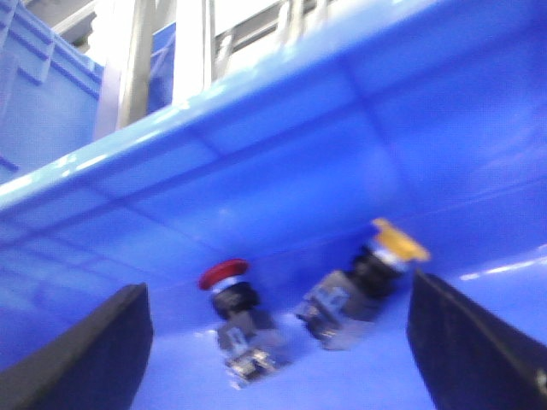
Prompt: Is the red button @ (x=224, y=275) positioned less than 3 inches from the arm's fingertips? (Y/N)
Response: N.

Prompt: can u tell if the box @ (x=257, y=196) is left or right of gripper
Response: Left.

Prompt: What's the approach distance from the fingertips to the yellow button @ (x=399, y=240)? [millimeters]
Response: Roughly 122 millimeters.

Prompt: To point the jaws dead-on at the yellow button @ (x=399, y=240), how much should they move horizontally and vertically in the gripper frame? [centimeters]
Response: Right 7.1 centimeters, down 4.0 centimeters.

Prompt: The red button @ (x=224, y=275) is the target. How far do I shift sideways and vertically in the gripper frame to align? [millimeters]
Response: Left 36 millimeters, down 83 millimeters.

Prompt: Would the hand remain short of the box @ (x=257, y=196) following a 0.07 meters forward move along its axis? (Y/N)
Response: Y.

